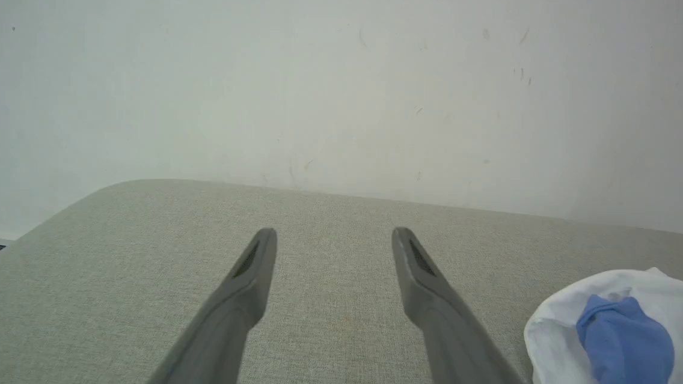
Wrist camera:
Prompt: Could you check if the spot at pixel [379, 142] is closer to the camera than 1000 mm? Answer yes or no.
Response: Yes

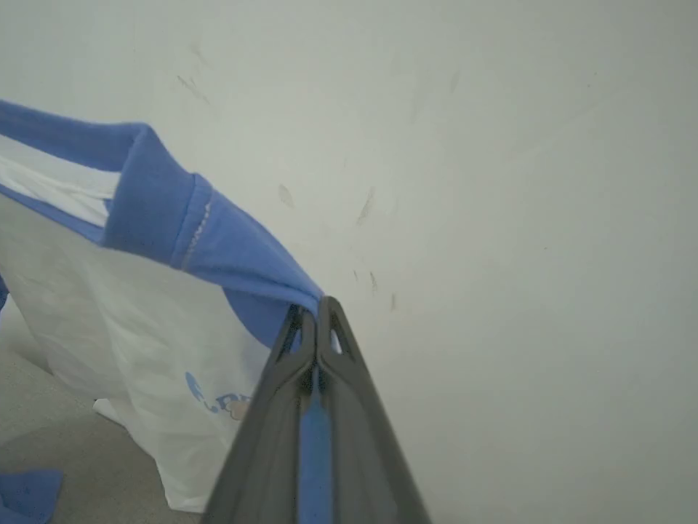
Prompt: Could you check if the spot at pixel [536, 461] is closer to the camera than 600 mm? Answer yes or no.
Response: Yes

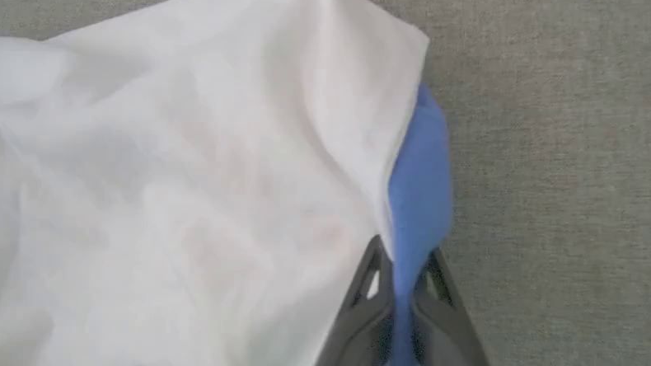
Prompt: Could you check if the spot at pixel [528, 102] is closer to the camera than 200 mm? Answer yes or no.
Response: Yes

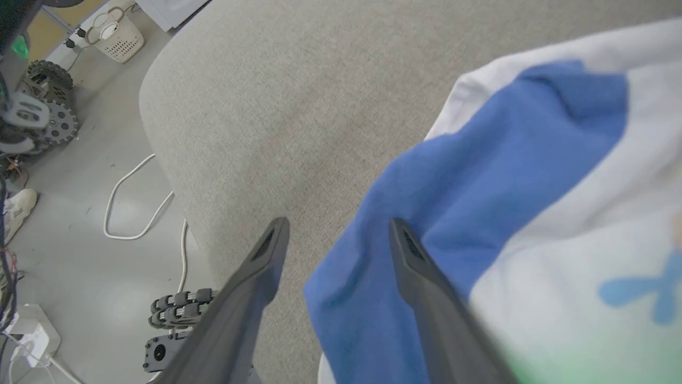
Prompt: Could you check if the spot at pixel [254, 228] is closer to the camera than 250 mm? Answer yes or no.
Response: Yes

